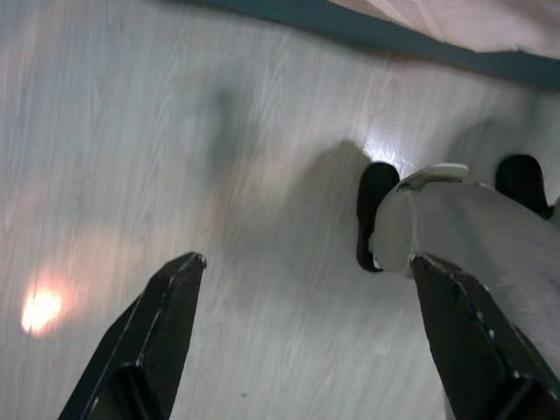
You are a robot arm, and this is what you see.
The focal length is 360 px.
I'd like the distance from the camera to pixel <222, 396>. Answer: About 70 centimetres
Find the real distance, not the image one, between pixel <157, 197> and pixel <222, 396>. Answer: About 41 centimetres
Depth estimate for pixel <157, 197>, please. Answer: About 65 centimetres
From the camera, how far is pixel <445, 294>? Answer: About 9 centimetres
